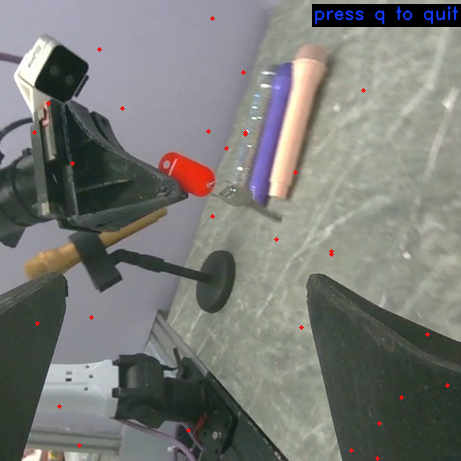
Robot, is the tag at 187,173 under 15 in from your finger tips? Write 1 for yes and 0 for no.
1
